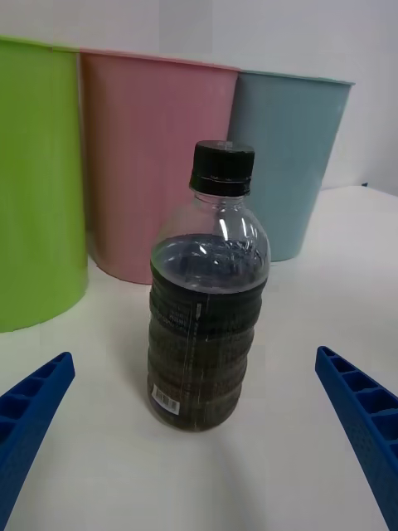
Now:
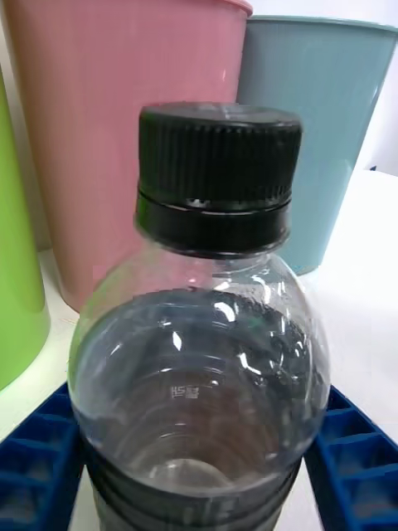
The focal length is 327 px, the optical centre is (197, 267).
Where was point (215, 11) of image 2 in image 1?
[215, 75]
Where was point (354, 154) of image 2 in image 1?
[321, 169]
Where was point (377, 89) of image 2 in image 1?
[337, 124]
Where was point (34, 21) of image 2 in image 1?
[104, 79]
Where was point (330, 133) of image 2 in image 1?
[300, 152]
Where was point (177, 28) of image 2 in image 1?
[191, 85]
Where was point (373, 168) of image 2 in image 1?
[364, 184]
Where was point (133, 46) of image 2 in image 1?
[163, 96]
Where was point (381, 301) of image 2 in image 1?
[341, 283]
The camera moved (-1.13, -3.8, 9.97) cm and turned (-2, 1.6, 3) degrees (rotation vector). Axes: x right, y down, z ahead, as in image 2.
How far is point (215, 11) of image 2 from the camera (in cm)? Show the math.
In image 1: (215, 75)
Lens distortion: small
Corrected for the turn = (215, 75) rotated by (2, -1.6, -3) degrees = (196, 59)
Shift in y = 59 − 11 = 48 px
Pixels from centre = 59 − 267 = -208 px
Depth = (focal length × move down − pixels from centre × move ahead) ÷ shift = (327 × (-3.8) − (-208) × 9.97) ÷ 48 = (-1242.6 − (-2073.76)) ÷ 48 = 831.16 ÷ 48 = 17.3 cm
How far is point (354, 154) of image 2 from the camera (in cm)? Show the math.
In image 1: (321, 169)
Lens distortion: small
Corrected for the turn = (321, 169) rotated by (2, -1.6, -3) degrees = (306, 151)
Shift in x = 306 − 354 = -48 px
Pixels from centre = 306 − 197 = 109 px
Depth = (focal length × move right − pixels from centre × move ahead) ÷ shift = (327 × (-1.13) − 109 × 9.97) ÷ (-48) = (-369.51 − 1086.73) ÷ (-48) = -1456.24 ÷ (-48) = 30.3 cm
